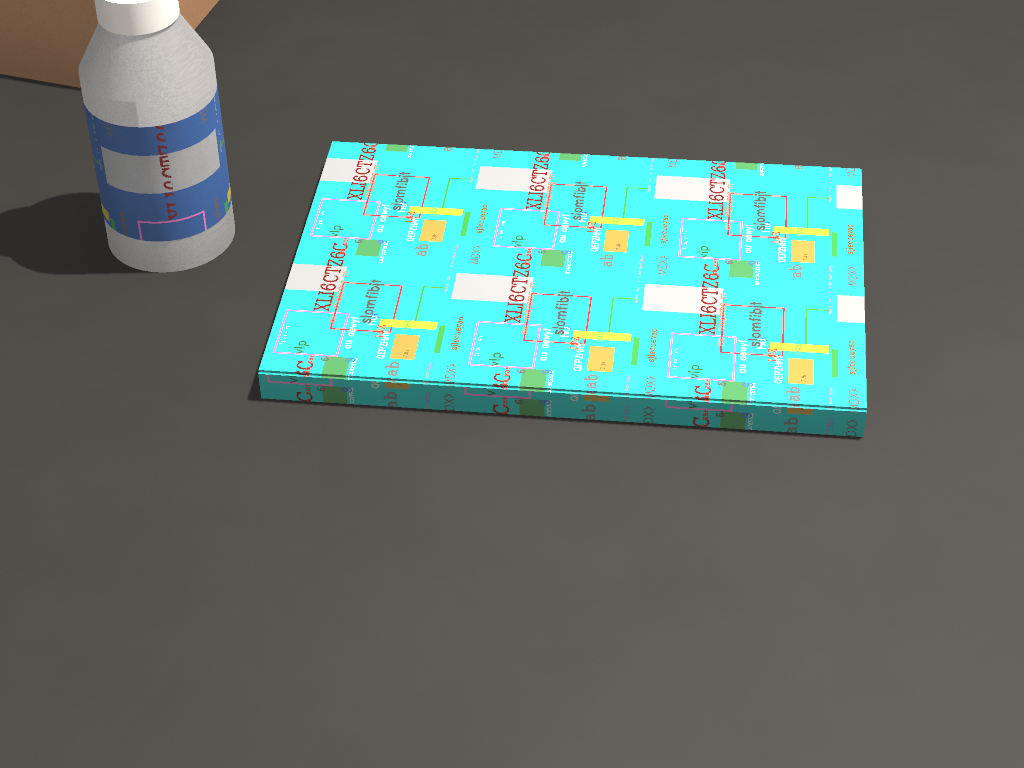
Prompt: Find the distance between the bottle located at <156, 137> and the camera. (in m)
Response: 0.769 m

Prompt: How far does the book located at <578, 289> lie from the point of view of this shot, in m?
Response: 0.776 m

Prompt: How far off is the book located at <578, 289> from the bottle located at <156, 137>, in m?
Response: 0.166 m

